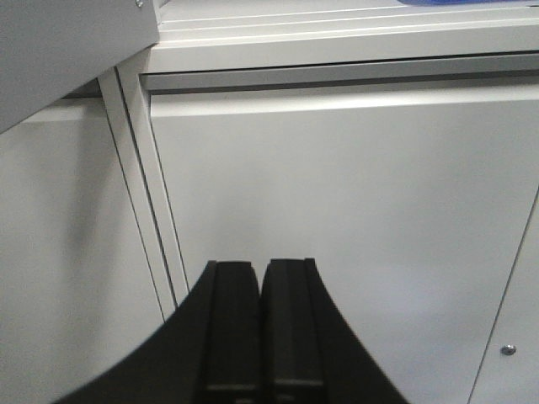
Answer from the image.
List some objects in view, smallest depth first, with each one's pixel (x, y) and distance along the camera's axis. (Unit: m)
1. white metal cabinet: [412, 203], 0.463 m
2. white metal cabinet: [77, 294], 0.573 m
3. white metal cabinet: [502, 380], 0.616 m

